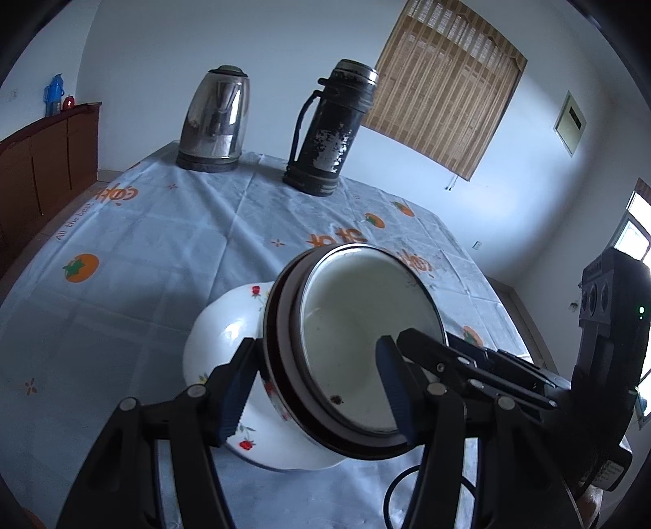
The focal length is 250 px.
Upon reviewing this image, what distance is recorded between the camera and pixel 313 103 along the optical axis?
1417 millimetres

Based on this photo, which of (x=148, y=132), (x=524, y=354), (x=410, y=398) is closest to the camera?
(x=410, y=398)

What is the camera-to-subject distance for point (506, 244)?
2.260 m

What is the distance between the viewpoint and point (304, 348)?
0.320 feet

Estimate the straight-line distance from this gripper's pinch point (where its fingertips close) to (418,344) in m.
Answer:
0.062

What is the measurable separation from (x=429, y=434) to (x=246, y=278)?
272 mm

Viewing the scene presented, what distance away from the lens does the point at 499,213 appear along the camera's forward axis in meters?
2.004

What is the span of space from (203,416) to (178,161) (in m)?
0.583

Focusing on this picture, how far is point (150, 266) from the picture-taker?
253 millimetres

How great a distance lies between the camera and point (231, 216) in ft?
1.250

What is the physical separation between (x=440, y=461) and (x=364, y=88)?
563 millimetres

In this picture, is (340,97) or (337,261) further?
(340,97)

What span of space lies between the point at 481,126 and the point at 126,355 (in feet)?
7.925

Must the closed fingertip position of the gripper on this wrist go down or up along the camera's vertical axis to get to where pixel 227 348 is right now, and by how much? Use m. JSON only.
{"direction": "down", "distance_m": 0.023}

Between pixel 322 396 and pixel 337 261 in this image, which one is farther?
pixel 337 261

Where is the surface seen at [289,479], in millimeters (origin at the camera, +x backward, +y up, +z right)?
(-152, -163, -23)

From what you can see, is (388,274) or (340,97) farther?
(340,97)

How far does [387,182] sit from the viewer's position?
6.036ft

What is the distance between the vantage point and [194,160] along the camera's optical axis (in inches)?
17.97

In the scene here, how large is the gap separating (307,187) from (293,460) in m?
0.522

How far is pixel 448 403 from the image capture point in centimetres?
6.6

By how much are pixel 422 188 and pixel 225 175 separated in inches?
72.45

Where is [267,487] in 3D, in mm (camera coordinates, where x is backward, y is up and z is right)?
(-141, -164, -40)

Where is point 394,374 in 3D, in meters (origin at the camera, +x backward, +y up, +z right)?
(-0.089, -0.037, 0.030)

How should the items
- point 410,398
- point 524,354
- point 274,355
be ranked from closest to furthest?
point 410,398, point 274,355, point 524,354

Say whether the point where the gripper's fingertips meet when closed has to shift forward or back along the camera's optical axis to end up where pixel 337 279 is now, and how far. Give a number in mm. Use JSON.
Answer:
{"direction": "forward", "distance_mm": 27}

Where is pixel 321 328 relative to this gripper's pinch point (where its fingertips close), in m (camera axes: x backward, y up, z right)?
(-0.030, 0.002, 0.003)
